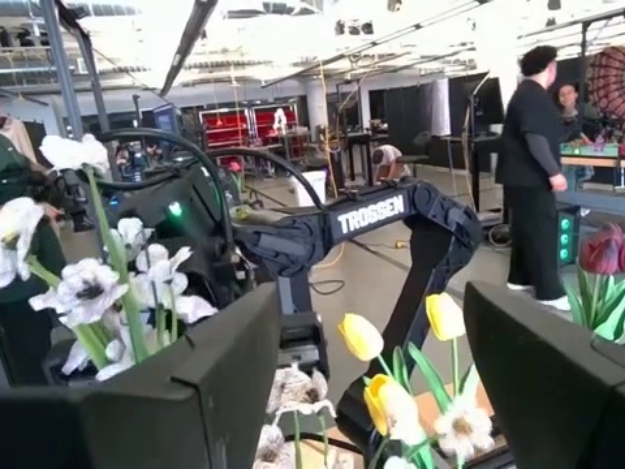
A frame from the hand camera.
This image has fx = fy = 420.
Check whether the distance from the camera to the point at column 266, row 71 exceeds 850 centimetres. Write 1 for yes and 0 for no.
0
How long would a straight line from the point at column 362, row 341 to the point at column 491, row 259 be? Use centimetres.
339.7 centimetres
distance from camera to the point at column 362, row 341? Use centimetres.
38.5 centimetres
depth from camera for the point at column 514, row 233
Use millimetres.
2755 millimetres
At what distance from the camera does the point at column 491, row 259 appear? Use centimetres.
346.0 centimetres
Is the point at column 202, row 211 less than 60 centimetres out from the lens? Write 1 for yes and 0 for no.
1
